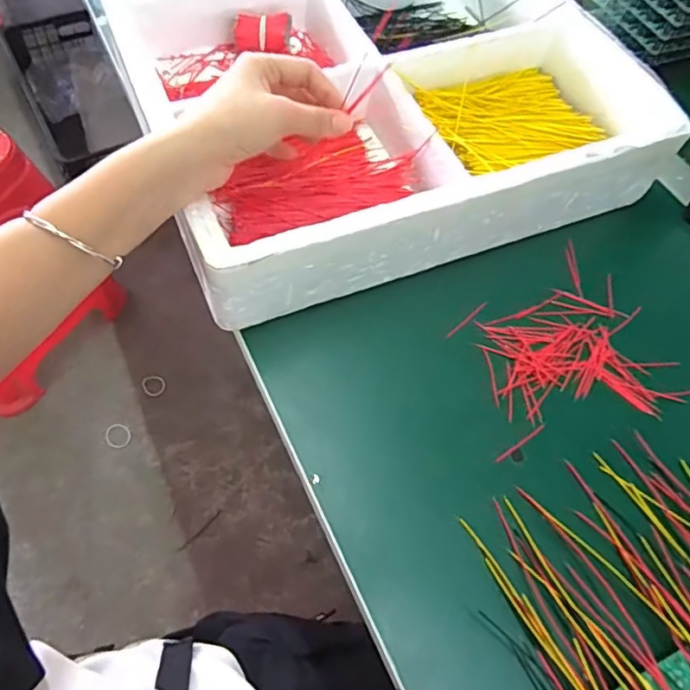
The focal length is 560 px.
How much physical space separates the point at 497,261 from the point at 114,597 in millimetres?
917

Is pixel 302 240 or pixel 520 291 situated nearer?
pixel 302 240

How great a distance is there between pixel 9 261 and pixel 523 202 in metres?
0.334

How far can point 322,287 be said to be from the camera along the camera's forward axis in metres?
0.392

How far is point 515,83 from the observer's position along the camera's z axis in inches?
19.82

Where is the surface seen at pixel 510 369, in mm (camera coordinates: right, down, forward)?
(114, 16, 401)

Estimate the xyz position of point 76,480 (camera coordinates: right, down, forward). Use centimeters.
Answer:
(-53.0, 26.3, 106.3)

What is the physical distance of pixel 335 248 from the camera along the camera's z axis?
1.174 ft

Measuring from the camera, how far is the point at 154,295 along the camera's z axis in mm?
1231

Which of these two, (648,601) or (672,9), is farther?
(672,9)

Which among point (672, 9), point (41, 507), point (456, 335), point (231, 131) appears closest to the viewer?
point (231, 131)

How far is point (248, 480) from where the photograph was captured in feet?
3.574

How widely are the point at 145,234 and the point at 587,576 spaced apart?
0.330 meters

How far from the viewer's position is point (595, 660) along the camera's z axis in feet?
1.016

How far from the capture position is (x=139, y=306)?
1.232 m

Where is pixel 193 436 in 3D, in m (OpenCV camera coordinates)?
(-0.317, 0.186, 1.135)

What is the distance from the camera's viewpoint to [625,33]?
608 mm

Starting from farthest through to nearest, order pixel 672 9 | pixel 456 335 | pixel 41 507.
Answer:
pixel 41 507 → pixel 672 9 → pixel 456 335

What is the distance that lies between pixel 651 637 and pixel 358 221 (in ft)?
0.948

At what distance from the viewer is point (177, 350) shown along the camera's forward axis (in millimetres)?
1189

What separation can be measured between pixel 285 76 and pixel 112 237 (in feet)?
0.506

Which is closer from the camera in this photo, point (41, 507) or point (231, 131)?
point (231, 131)

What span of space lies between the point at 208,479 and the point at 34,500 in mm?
330
